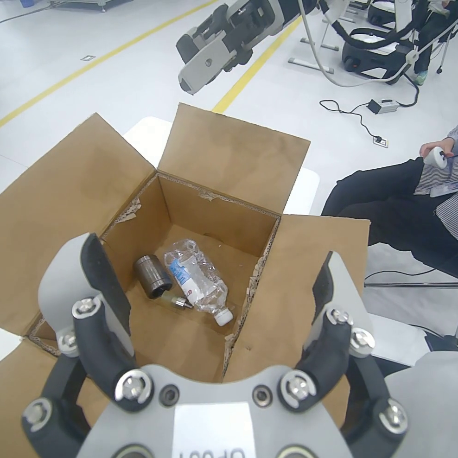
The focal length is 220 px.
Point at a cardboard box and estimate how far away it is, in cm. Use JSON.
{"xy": [220, 186], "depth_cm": 36.8}
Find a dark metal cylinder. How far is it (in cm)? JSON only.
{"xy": [150, 272], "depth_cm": 41.2}
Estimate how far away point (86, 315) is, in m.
0.075
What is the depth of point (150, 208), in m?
0.411
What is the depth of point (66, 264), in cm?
8.5
